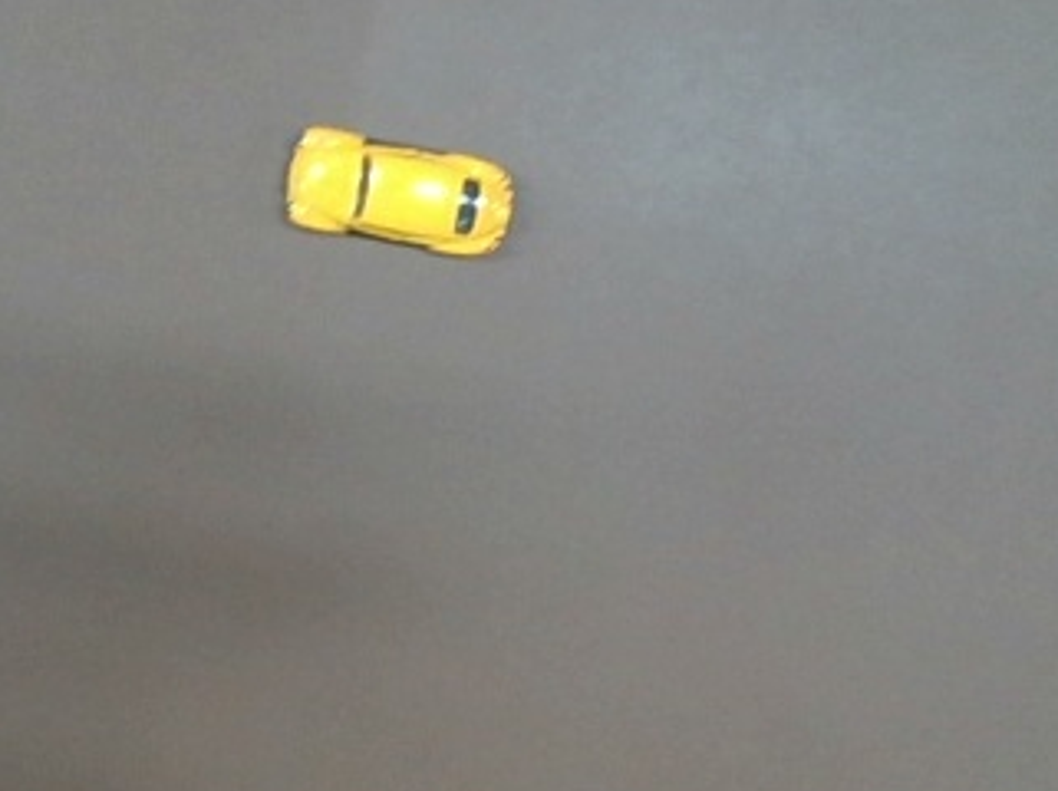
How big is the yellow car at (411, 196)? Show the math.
Actual span ≈ 10.3 cm
Opposite edges: (288, 172), (508, 216)
Apparent span = sqrt((508 - 288)^2 + (216 - 172)^2) = 224 px
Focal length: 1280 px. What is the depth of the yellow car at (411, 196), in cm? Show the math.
Depth = focal length * actual span / apparent span = 1280 * 10.3 / 224 = 58.9 cm
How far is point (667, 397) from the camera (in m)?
0.637
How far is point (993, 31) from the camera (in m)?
0.599
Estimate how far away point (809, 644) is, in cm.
65.8
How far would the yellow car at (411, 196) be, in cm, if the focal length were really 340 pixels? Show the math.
Depth = focal length * actual span / apparent span = 340 * 10.3 / 224 = 15.6 cm
